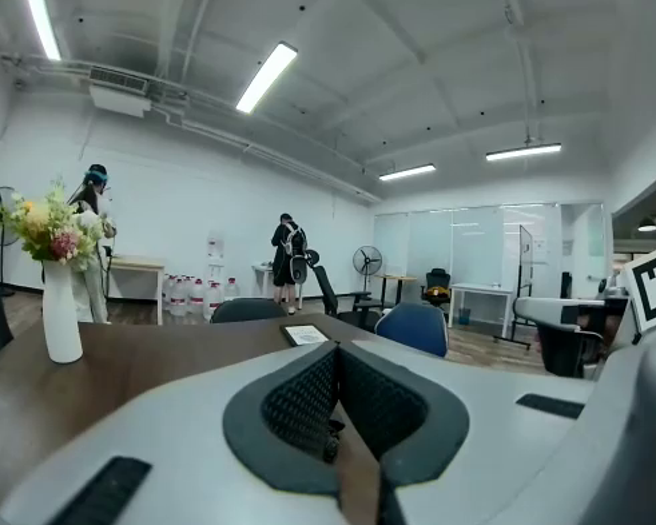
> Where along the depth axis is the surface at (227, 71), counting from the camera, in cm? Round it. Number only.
189
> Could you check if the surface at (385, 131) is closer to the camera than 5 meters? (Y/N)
Y
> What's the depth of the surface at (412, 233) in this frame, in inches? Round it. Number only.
172
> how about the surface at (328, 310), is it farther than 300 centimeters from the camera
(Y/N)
N
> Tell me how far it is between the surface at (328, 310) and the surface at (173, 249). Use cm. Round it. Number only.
241
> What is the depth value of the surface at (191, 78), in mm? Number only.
1871
